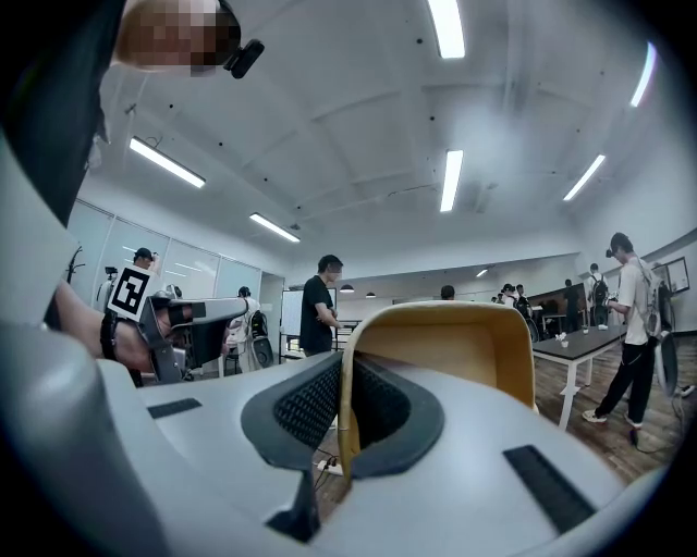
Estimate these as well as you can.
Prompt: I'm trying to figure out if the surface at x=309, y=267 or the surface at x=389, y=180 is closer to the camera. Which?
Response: The surface at x=389, y=180.

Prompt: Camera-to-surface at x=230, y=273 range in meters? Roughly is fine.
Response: 3.4 m.

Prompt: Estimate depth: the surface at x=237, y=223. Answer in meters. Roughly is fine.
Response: 3.7 m.

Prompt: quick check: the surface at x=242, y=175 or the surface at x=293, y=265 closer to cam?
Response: The surface at x=242, y=175.

